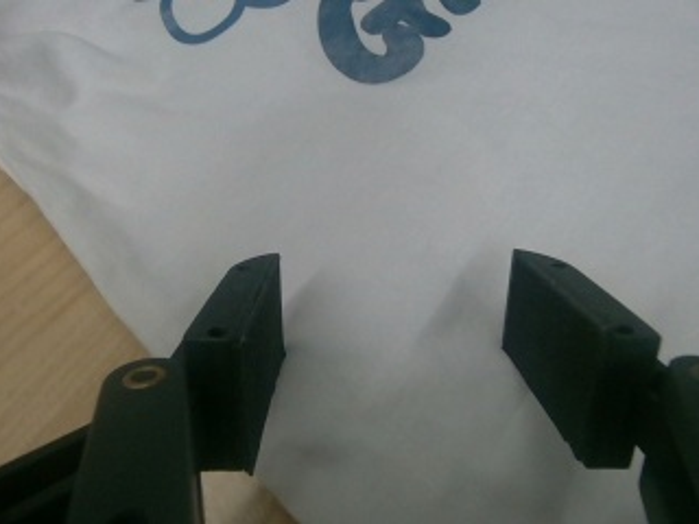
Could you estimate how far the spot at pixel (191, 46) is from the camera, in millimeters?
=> 145
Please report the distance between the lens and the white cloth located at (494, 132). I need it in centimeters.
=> 12.0
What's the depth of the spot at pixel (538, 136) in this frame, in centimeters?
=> 11.8
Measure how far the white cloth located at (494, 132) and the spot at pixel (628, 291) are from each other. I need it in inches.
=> 1.9
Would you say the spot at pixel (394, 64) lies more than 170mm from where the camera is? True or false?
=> False
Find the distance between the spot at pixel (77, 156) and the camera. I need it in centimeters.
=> 12.3
